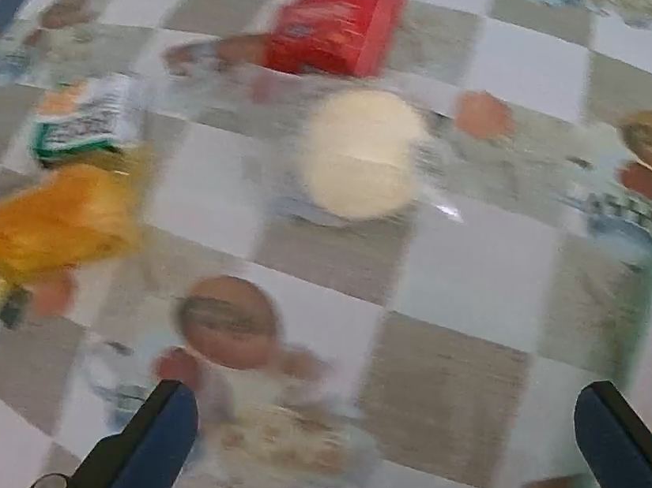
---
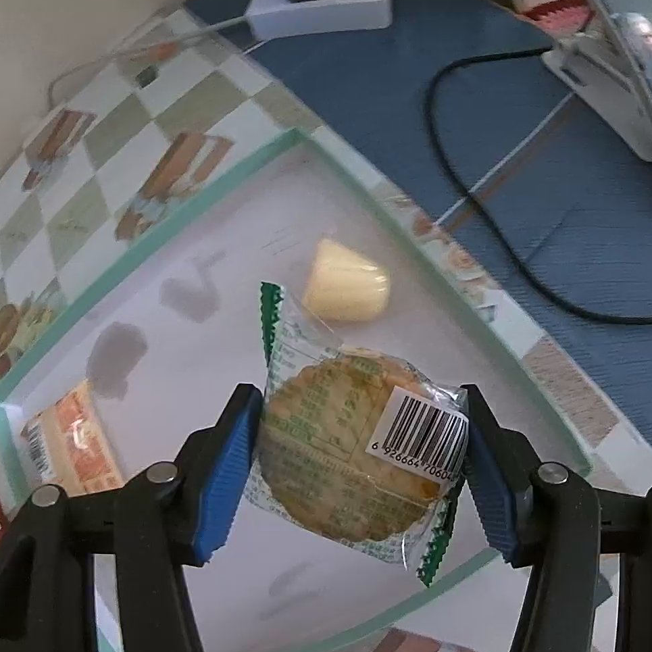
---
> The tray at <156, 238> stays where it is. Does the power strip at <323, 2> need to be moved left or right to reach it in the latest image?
Left
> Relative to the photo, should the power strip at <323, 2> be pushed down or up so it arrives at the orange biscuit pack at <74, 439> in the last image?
Down
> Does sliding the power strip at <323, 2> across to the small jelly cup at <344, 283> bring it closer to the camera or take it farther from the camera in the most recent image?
Closer
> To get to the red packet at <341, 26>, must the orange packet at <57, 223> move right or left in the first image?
Right
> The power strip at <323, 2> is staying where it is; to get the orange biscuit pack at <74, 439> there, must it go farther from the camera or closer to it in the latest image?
Farther
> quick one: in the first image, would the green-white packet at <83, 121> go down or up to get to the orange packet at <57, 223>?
Down
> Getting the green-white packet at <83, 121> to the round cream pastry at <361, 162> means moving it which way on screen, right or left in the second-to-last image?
Right
